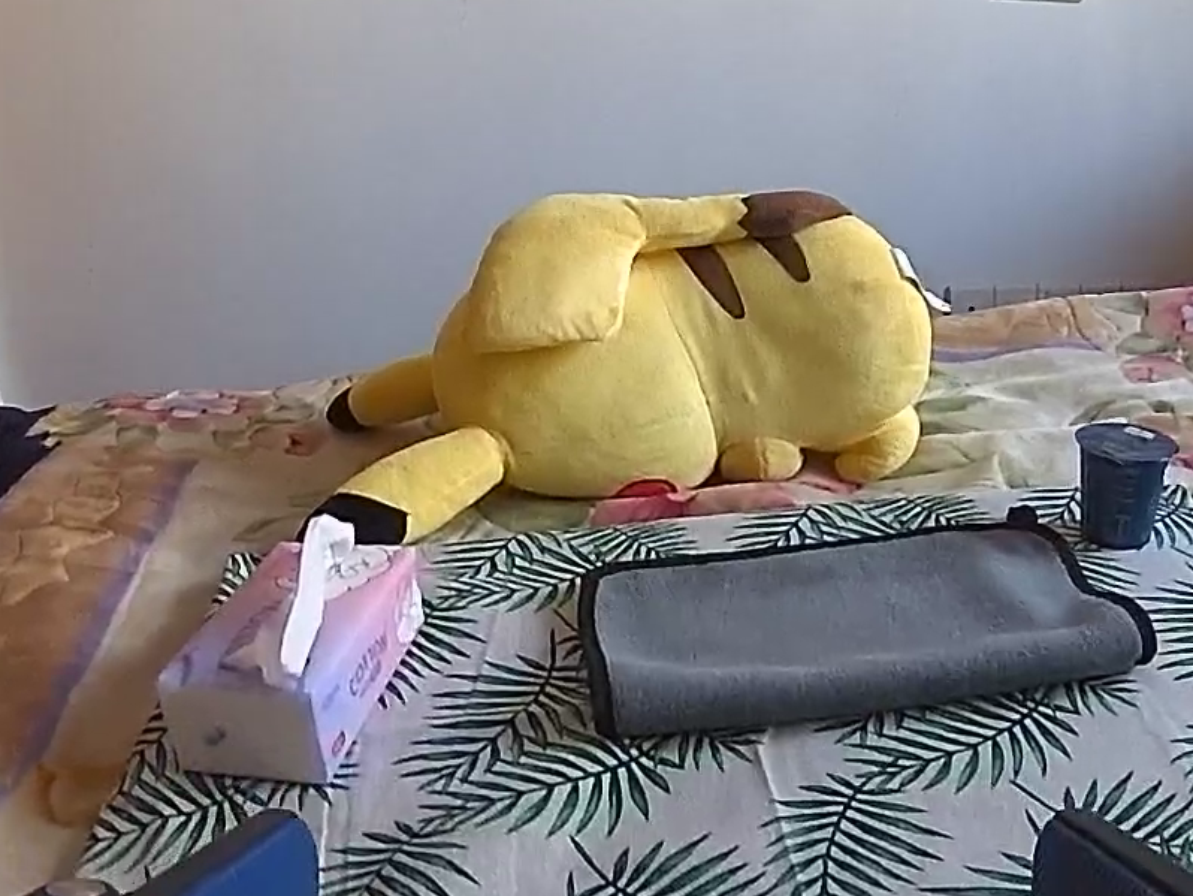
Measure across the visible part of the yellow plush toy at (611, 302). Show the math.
Real size ~ 21.8 cm
Edges: (598, 195), (635, 481)
Apparent size = sqrt((635 - 598)**2 + (481 - 195)**2) = 288 px
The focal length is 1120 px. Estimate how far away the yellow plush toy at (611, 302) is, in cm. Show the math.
Distance = focal length * real size / apparent size = 1120 * 21.8 / 288 = 84.8 cm
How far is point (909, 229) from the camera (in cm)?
180.8
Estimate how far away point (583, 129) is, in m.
1.695
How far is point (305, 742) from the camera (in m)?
0.493
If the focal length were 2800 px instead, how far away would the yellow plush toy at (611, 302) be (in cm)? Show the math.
Distance = focal length * real size / apparent size = 2800 * 21.8 / 288 = 211.9 cm
